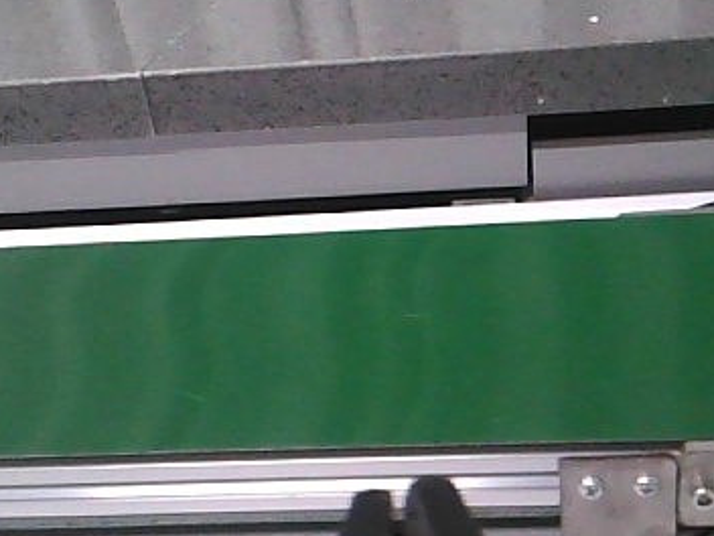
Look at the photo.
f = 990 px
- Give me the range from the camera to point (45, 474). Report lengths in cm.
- The camera is 31.1 cm from point (45, 474).
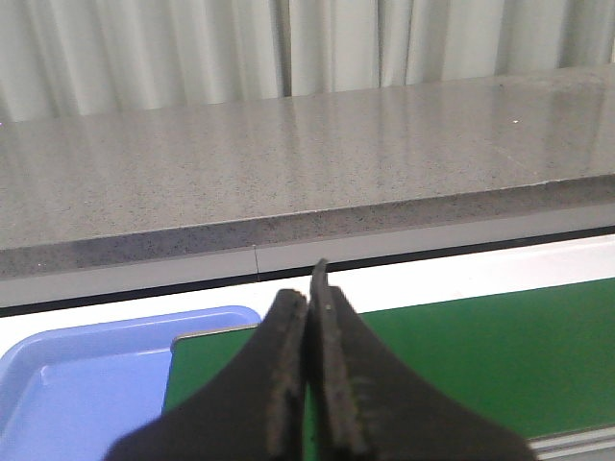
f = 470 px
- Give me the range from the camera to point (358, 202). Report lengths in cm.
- The camera is 57.9 cm from point (358, 202).
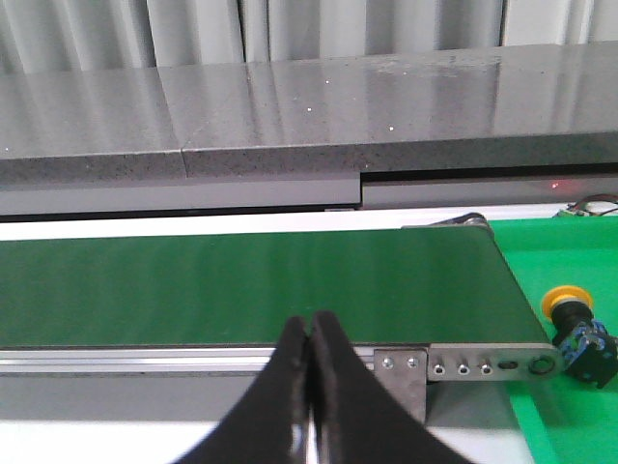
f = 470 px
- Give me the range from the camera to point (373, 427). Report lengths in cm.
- The camera is 6.9 cm from point (373, 427).
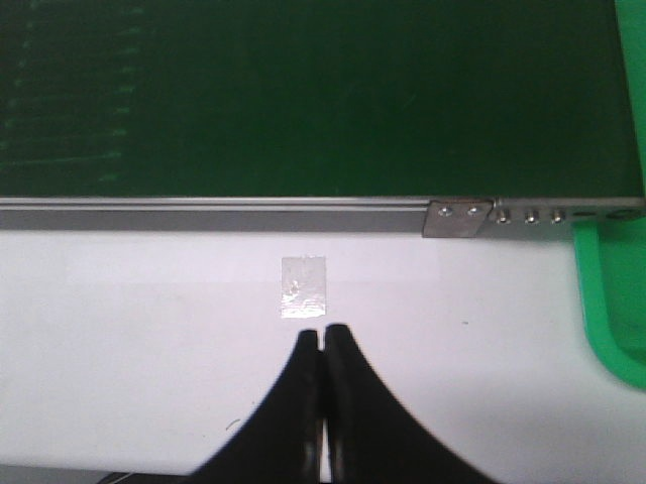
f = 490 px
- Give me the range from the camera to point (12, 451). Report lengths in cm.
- The camera is 31.6 cm from point (12, 451).
